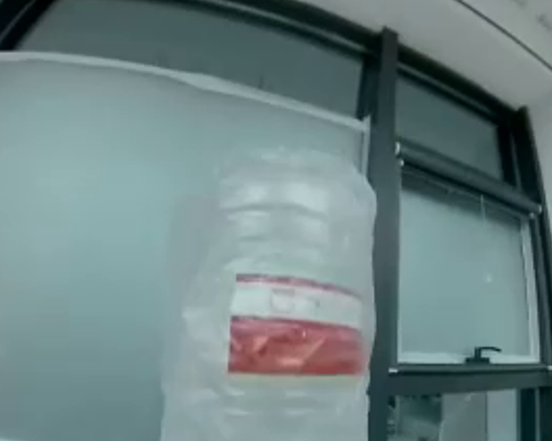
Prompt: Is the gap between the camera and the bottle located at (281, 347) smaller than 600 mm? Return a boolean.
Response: True

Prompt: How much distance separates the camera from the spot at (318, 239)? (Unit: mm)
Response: 338

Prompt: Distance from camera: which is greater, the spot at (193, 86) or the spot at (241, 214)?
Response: spot at (193, 86)

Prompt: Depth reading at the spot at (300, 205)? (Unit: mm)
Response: 346

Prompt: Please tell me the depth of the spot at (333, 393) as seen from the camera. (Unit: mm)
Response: 285

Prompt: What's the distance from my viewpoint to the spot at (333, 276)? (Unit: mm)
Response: 328

